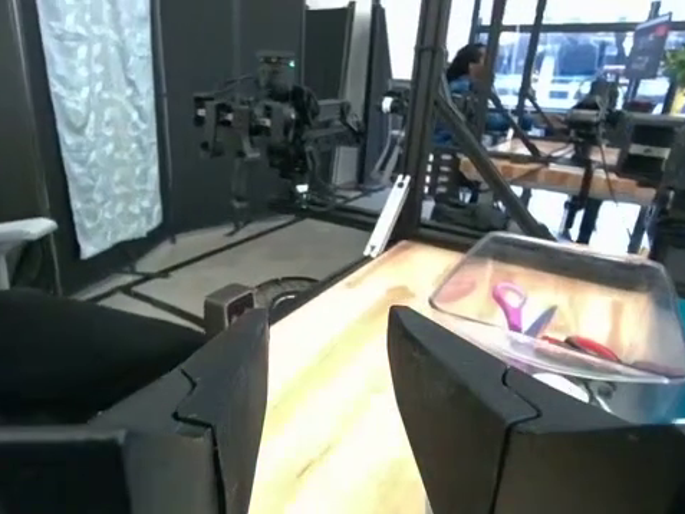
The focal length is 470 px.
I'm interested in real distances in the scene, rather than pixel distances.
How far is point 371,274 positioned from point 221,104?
0.354 m

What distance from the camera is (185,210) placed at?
3.047 m

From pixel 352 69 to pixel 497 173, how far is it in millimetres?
3692

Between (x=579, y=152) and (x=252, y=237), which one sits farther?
(x=252, y=237)

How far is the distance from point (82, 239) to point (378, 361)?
2.155 metres

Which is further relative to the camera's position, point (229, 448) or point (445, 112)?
point (445, 112)

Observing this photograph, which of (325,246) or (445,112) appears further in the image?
(325,246)

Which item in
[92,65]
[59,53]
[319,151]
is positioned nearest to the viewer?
[319,151]

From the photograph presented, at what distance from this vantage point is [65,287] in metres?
2.122

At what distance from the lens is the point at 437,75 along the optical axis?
70.3 cm

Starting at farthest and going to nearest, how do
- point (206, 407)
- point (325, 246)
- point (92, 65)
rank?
point (325, 246) → point (92, 65) → point (206, 407)

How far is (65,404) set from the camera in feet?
1.708

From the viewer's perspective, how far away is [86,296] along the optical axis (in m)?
2.214

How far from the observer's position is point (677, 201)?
2.014ft

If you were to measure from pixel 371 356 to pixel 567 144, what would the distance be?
169.8 cm

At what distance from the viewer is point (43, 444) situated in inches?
1.29

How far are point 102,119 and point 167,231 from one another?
87.5cm

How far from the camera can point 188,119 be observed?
9.351 ft

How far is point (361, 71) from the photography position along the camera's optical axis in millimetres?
4159

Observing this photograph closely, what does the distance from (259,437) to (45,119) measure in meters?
2.271

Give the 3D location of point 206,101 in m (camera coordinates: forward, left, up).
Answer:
(0.727, 0.218, 0.249)

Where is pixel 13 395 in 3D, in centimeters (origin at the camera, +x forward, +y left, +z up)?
(50.7, 38.4, -16.2)

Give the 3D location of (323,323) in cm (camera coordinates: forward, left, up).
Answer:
(50.3, 2.1, -7.1)
